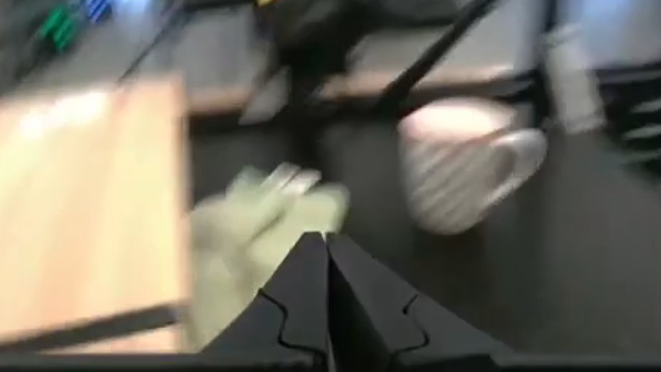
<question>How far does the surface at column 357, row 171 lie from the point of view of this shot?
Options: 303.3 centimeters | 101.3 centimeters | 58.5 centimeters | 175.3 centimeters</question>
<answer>58.5 centimeters</answer>
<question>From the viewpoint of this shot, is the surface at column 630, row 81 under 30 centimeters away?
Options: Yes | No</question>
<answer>No</answer>
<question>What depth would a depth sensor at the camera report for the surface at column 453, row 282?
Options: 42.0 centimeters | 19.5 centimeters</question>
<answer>42.0 centimeters</answer>
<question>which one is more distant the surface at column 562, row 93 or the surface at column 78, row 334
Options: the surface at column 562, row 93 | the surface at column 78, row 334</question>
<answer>the surface at column 562, row 93</answer>
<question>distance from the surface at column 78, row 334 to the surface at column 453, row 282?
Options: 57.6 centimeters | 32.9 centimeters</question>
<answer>32.9 centimeters</answer>
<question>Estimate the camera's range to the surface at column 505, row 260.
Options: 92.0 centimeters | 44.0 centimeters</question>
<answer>44.0 centimeters</answer>
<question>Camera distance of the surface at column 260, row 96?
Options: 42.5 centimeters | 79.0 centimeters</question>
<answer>79.0 centimeters</answer>
